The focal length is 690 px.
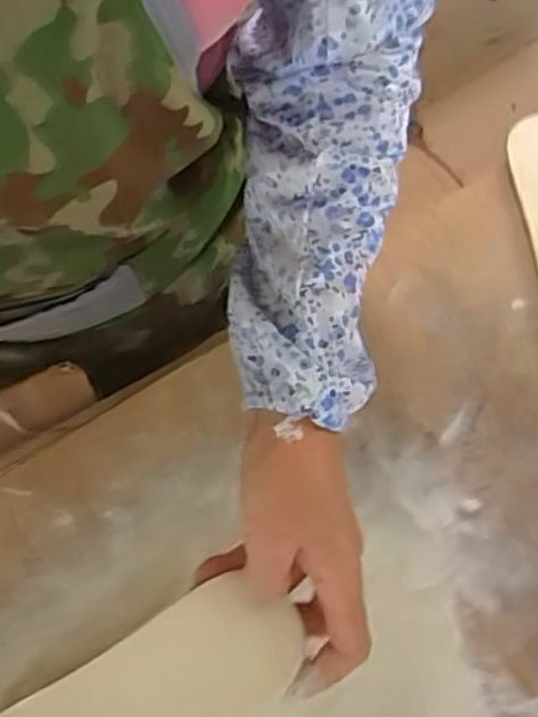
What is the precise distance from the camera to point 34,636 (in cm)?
39.6

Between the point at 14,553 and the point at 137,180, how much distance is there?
0.251 m

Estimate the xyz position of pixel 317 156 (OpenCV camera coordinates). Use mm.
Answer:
(21, -93, 317)

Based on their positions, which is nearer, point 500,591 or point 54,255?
point 54,255

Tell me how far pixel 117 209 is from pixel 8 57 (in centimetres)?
9.1

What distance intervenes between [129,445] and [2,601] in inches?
4.57

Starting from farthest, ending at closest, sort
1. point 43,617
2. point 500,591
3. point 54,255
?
point 500,591 → point 43,617 → point 54,255

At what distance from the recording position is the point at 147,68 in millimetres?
222

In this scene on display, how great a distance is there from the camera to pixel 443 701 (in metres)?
0.406

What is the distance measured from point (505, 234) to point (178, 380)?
10.95 inches

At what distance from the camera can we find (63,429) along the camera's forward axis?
44.2cm

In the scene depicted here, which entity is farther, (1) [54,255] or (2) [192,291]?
(2) [192,291]

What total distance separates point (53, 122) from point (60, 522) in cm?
26.9

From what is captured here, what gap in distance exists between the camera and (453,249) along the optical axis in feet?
1.740

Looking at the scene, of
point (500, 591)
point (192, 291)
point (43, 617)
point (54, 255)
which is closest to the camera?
point (54, 255)

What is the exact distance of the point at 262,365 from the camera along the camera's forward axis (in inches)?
12.68

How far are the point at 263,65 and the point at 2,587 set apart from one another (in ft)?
1.069

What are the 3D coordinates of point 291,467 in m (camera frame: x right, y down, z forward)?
(0.010, 0.049, 0.315)

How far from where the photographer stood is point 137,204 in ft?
0.959

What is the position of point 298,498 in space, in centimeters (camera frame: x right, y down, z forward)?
(1.3, 6.3, 31.5)

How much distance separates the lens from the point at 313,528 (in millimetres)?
314

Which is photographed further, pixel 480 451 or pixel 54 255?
pixel 480 451

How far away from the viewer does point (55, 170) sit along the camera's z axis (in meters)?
0.237
